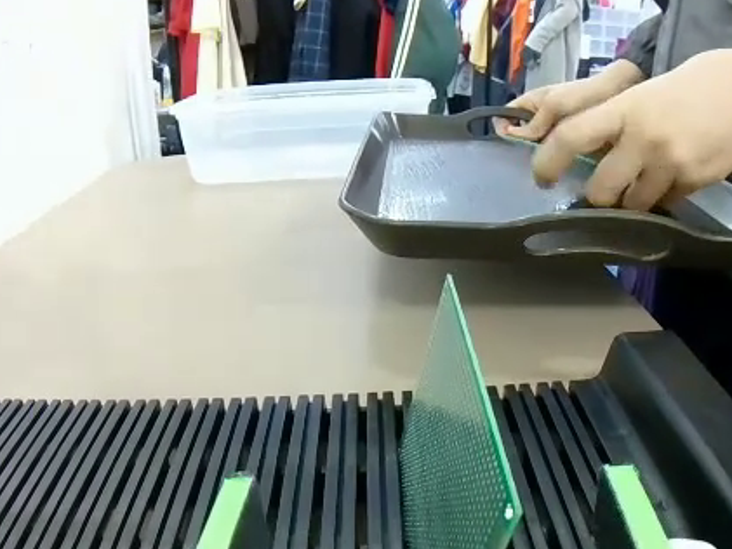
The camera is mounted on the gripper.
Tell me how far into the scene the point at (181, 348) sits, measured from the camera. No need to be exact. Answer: 37 cm.
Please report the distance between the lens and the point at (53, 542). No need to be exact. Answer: 19 cm.
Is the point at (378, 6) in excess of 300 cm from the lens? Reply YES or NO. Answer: NO.
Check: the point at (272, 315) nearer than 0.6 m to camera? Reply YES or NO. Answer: YES.
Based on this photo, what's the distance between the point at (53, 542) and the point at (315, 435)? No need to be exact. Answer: 12 cm.
